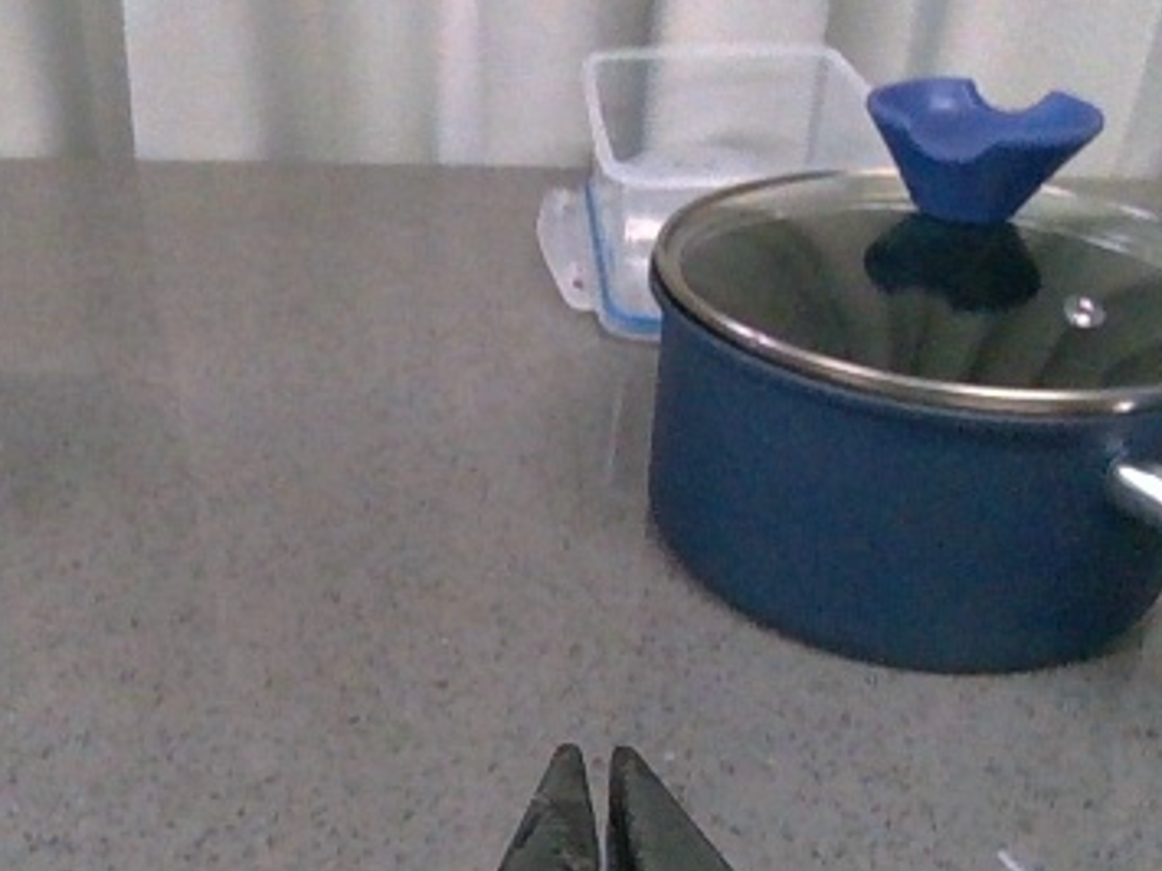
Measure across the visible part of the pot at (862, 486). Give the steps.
Physical span: about 14.9 cm
Opposite edges: (1073, 103), (1073, 656)
Span in the image = 656 - 103 = 553 px
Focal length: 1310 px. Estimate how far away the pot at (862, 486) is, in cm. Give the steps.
Distance from the camera = focal length * physical span / span in the image = 1310 * 14.9 / 553 = 35.3 cm
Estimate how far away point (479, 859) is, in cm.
30.0
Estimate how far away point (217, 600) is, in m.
0.39
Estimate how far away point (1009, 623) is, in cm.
34.4
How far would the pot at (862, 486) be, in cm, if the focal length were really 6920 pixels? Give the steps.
Distance from the camera = focal length * physical span / span in the image = 6920 * 14.9 / 553 = 186.5 cm
